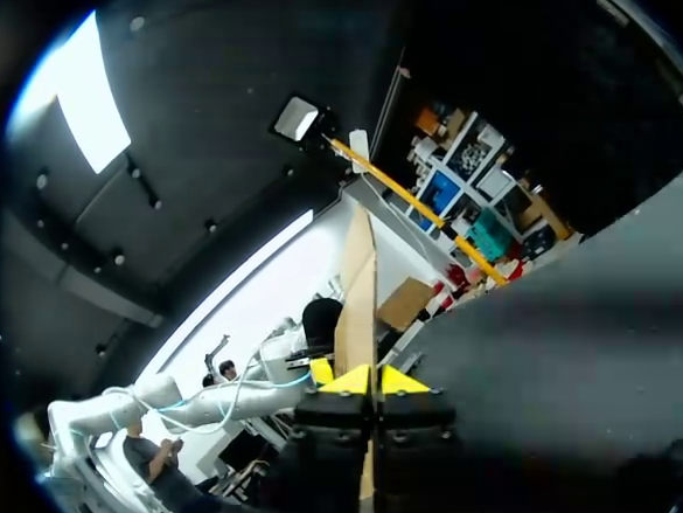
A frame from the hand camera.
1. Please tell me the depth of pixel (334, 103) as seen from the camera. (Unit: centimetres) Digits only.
275.4
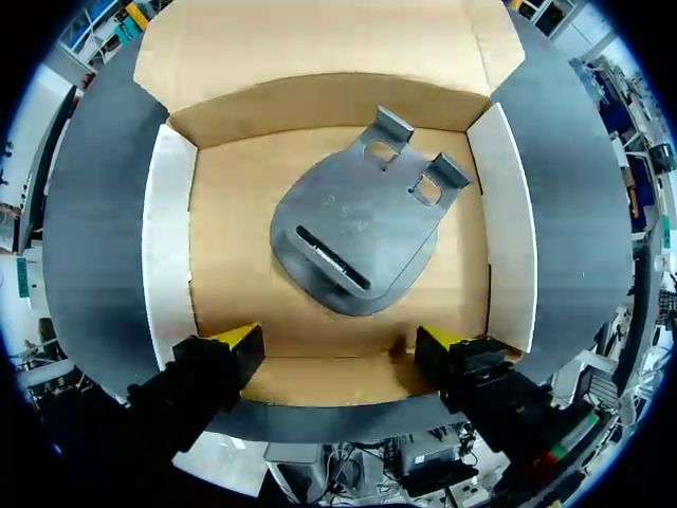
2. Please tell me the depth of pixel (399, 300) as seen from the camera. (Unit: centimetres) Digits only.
11.1
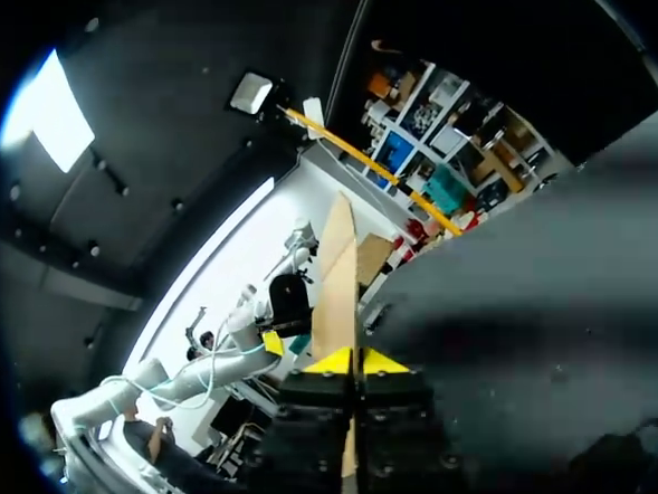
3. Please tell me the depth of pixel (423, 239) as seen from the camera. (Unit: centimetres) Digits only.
333.8
